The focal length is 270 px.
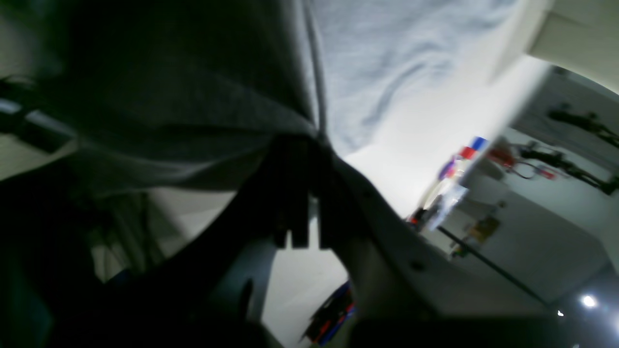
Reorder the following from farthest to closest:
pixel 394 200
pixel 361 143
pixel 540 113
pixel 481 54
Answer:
pixel 540 113 → pixel 394 200 → pixel 481 54 → pixel 361 143

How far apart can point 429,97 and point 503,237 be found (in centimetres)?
477.1

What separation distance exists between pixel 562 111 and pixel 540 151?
331mm

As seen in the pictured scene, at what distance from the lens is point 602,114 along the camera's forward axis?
1.944 metres

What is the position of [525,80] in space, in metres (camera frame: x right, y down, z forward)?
(0.779, -0.340, 0.950)

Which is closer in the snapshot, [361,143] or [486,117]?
[361,143]

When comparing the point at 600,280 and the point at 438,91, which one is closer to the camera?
the point at 438,91

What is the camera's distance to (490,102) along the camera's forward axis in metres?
0.726

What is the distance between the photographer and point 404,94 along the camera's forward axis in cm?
27.5

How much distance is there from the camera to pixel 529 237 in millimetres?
3905

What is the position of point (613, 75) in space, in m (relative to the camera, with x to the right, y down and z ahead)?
(0.678, -0.222, 0.577)

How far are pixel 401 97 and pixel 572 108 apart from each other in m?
2.612

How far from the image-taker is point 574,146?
2.026 m

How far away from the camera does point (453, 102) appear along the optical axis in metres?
0.463

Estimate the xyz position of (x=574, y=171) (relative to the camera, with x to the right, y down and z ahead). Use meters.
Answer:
(2.124, -0.025, 2.097)

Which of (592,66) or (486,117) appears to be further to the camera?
(486,117)

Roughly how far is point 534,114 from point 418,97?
2.477 meters

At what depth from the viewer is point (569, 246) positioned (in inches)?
146.03

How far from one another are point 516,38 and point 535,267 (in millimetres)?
4775

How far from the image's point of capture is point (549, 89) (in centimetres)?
203.5

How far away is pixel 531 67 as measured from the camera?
887 millimetres

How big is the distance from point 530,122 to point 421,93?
2475mm

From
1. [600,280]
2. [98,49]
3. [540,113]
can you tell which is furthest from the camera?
[600,280]
